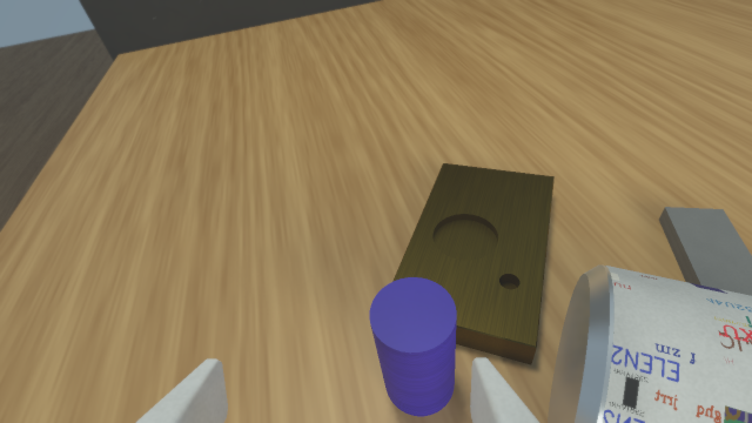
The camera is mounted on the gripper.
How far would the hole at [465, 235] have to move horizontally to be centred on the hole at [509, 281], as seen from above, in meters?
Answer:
roughly 0.035 meters
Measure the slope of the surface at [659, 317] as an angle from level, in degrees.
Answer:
roughly 2°
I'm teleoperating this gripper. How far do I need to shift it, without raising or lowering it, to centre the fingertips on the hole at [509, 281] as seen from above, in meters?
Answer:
roughly 0.097 meters
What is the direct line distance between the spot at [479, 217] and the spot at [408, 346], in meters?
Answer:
roughly 0.111 meters
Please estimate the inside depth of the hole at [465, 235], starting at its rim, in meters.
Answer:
roughly 0.005 meters
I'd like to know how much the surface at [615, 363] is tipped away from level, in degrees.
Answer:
roughly 20°
